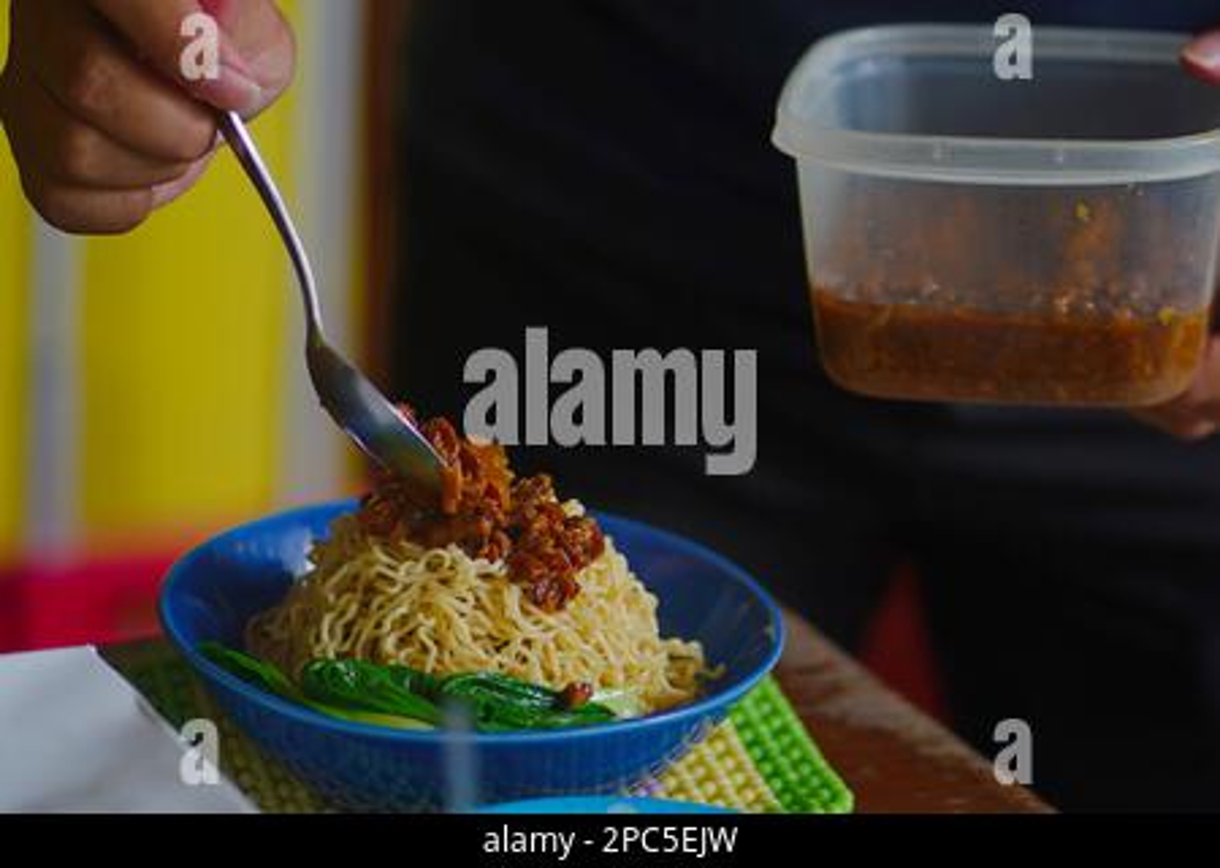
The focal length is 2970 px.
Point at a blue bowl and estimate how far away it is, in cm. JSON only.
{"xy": [464, 758], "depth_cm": 88.3}
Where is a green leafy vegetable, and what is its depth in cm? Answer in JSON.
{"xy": [421, 693], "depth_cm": 92.7}
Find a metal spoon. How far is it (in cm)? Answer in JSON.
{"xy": [326, 359], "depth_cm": 97.6}
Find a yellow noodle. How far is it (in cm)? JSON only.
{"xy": [475, 619], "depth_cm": 95.2}
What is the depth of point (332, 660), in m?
0.93
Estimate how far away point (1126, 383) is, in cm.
102.6
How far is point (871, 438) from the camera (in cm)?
125.2
